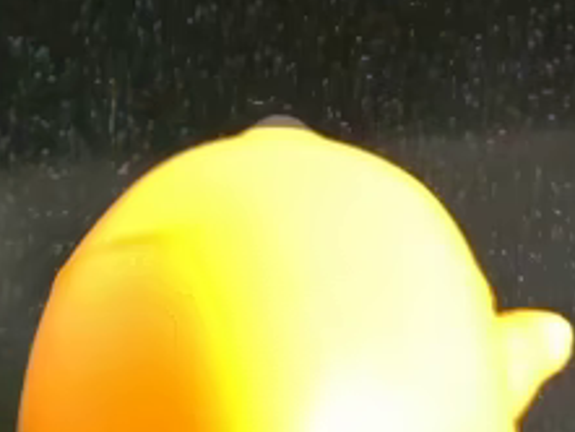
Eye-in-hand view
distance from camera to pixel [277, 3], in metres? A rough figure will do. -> 0.28m
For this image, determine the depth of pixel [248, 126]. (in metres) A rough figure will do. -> 0.26m
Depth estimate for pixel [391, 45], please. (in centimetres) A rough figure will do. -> 27cm
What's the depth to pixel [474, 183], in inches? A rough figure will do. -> 9in
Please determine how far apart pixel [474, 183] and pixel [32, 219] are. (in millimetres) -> 129mm
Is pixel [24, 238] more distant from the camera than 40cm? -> nope
